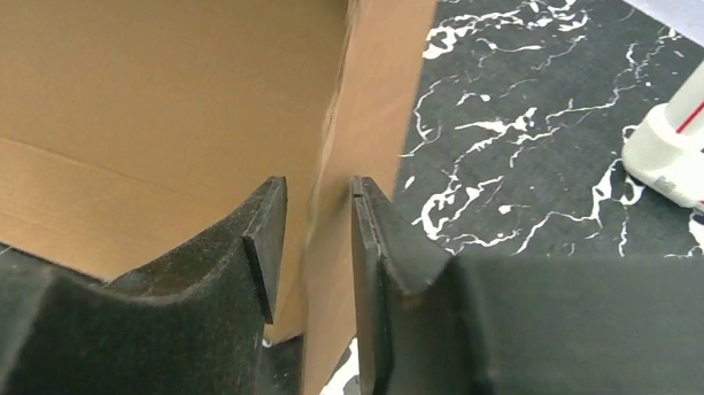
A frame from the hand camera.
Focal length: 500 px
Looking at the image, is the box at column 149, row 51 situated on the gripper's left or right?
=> left
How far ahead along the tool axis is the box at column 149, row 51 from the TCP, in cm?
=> 9.3 cm
